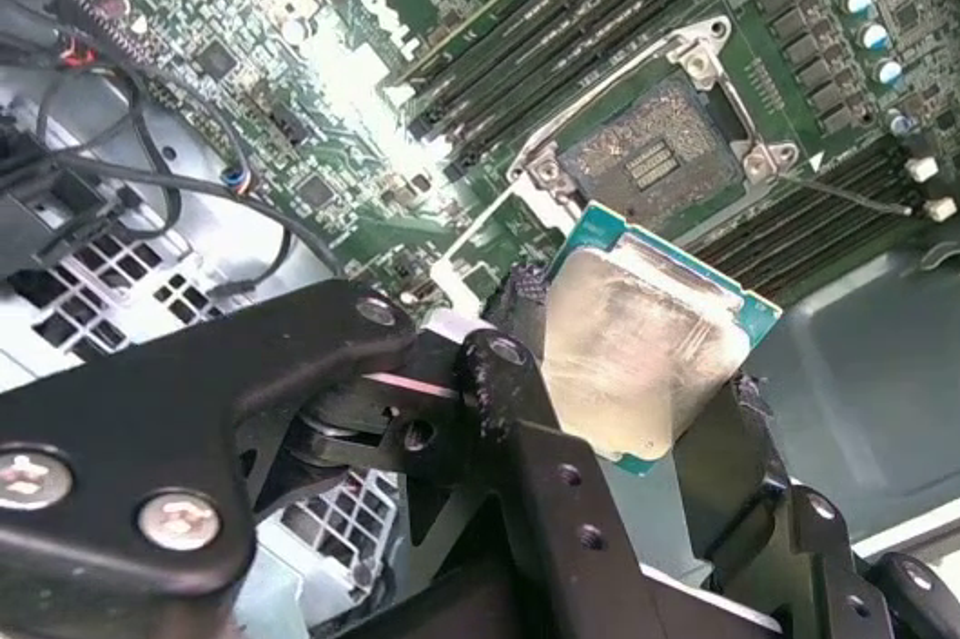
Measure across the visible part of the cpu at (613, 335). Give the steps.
True span: about 4.1 cm
Edge pixels: (547, 296), (713, 394)
Span in the image = sqrt((713 - 547)^2 + (394 - 296)^2) = 193 px
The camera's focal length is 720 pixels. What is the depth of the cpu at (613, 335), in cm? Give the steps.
Depth = focal length * true span / span in the image = 720 * 4.1 / 193 = 15.3 cm
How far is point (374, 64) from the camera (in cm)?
27.4
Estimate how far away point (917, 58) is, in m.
0.268
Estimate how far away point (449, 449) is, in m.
0.109
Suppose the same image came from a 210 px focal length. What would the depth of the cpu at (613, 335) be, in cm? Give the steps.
Depth = focal length * true span / span in the image = 210 * 4.1 / 193 = 4.5 cm
